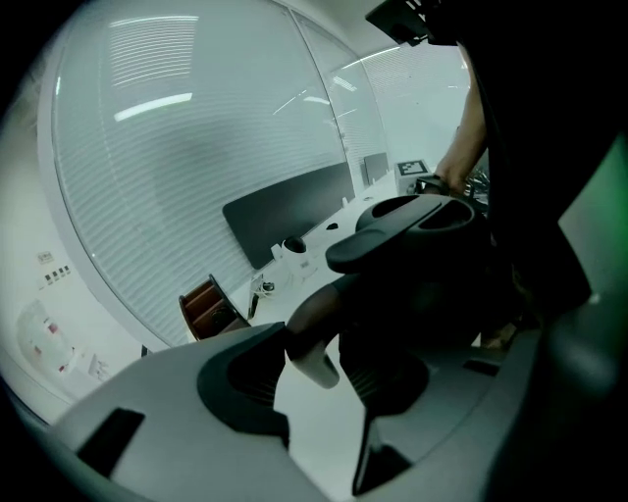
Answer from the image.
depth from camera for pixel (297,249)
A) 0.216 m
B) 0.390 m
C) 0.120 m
B

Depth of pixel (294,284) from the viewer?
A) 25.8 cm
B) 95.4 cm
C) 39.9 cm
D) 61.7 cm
C

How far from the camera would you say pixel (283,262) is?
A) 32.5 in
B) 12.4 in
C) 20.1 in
C

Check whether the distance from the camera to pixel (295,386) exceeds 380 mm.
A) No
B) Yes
A

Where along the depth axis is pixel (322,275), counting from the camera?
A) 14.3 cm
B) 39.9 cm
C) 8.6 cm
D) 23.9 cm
B

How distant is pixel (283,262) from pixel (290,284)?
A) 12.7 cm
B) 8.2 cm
A

